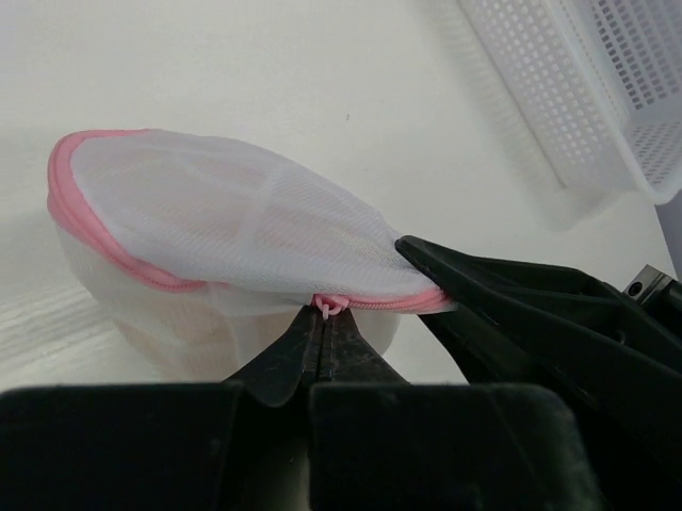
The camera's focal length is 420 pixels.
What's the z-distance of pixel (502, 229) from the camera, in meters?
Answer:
0.458 m
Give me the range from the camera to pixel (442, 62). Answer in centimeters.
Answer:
44.5 cm
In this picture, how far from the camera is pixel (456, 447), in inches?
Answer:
1.2 in
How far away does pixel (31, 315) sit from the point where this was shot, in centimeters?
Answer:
26.2 cm
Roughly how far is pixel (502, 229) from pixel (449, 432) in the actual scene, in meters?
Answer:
0.461 m
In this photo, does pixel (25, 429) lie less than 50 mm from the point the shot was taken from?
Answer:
Yes
